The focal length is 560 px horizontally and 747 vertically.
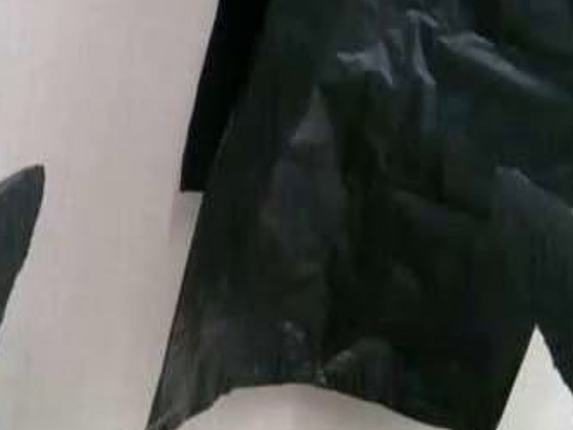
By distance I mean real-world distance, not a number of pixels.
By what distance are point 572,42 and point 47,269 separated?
37.2 centimetres

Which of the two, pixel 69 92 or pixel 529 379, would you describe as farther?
pixel 529 379

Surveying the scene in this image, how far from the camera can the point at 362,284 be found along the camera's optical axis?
41.2 centimetres

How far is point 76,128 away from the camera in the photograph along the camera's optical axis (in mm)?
348

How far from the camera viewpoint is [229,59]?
338 millimetres

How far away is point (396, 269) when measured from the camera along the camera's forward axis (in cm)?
41.3

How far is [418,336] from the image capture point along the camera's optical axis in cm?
43.0

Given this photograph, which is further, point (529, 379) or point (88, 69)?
point (529, 379)

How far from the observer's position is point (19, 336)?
37.1 cm

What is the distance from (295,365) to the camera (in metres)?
0.408

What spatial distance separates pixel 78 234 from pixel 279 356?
0.503 ft

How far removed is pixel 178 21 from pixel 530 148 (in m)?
0.251

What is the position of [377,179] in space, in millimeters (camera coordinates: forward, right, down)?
(391, 60, -18)

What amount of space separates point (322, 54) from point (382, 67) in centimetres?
5.2

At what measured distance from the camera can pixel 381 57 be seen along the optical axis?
371mm

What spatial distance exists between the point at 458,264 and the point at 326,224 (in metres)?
0.104

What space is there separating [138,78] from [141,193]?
0.060 metres

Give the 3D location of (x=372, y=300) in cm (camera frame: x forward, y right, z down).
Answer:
(41.6, 6.0, 4.6)

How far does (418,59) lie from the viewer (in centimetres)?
37.9

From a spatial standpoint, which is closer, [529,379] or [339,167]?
[339,167]

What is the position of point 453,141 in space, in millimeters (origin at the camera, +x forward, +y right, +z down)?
(396, 112, -38)
